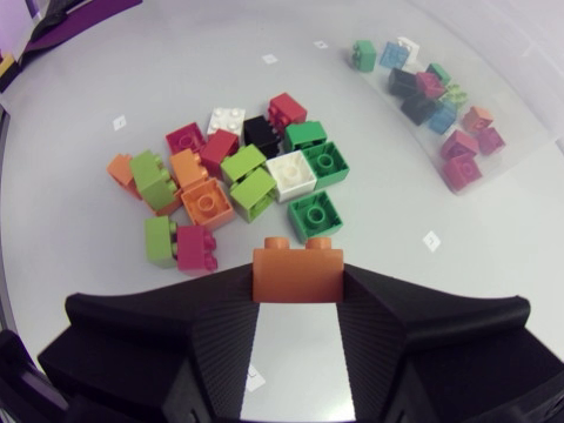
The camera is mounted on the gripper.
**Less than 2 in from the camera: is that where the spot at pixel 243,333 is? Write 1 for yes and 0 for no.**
0

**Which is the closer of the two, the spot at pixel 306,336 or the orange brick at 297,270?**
the orange brick at 297,270

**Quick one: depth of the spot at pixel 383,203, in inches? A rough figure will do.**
9 in

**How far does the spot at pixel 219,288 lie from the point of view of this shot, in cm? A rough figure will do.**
7 cm

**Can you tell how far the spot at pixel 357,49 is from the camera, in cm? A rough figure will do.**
27 cm

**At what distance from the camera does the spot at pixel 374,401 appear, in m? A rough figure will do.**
0.05 m

